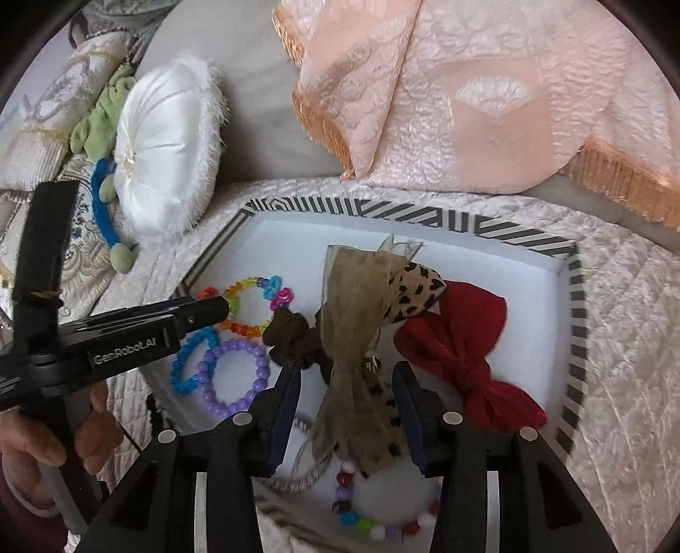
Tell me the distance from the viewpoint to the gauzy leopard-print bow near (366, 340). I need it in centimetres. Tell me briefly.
About 12.5 cm from the camera.
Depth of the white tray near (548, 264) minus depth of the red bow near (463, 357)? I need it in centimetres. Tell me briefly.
The white tray near (548, 264) is 2.0 cm farther back.
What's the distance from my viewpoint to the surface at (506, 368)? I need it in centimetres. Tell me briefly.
About 13.7 cm.
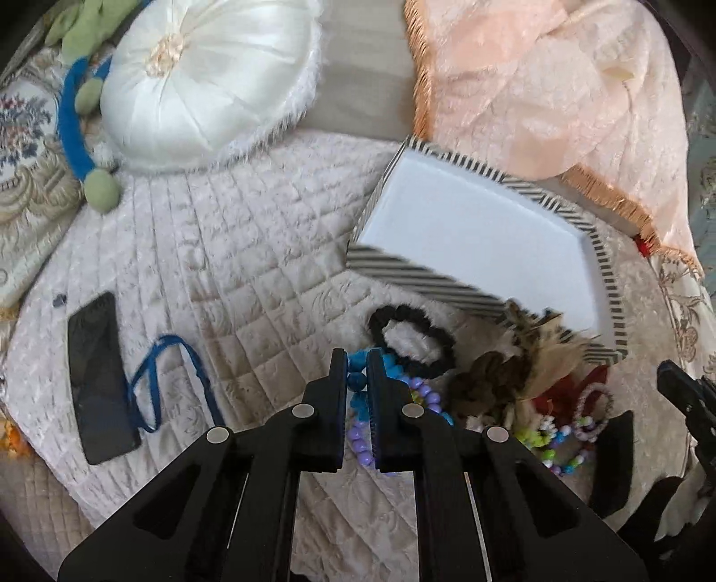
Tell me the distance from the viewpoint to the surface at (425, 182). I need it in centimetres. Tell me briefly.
About 33.1 cm from the camera.
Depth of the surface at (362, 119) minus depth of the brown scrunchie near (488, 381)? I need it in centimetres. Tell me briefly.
The surface at (362, 119) is 25.6 cm farther back.
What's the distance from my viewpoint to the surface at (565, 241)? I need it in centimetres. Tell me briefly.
About 32.0 cm.
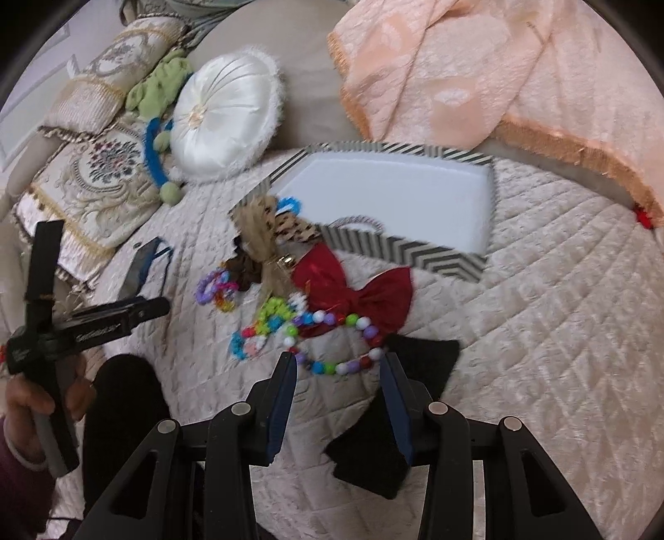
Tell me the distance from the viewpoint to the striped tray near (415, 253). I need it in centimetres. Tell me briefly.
About 22.2 cm from the camera.
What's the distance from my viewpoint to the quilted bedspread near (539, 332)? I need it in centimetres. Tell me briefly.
About 16.6 cm.
